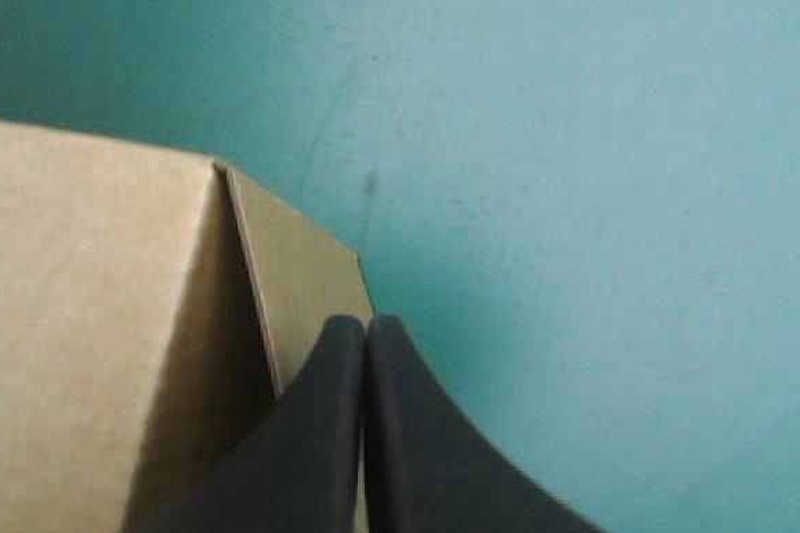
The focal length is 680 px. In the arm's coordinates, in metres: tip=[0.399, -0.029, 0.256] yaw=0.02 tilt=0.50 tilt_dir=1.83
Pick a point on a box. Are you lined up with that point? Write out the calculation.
Box: pixel (123, 300)
Where the gripper would land: (408, 311)
Gap right in the image: about -0.036 m
Gap up in the image: about 0.011 m
Image right, in the arm's axes = (cos(yaw), sin(yaw)) = (cos(0.02), sin(0.02)) = (1.000, 0.020)
Image up, in the arm's axes = (-sin(yaw), cos(yaw)) = (-0.020, 1.000)
Move = gap right * image right + gap up * image up = -0.036 * (1.000, 0.020) + 0.011 * (-0.020, 1.000) = (-0.036, 0.010) m
Goal = tip + move = (0.399, -0.029) + (-0.036, 0.010) = (0.363, -0.019) m
Distance to move = sqrt((-0.036)^2 + 0.010^2) = 0.037 m
Lined up (within 0.02 m)? 0.037 >= 0.02, so no
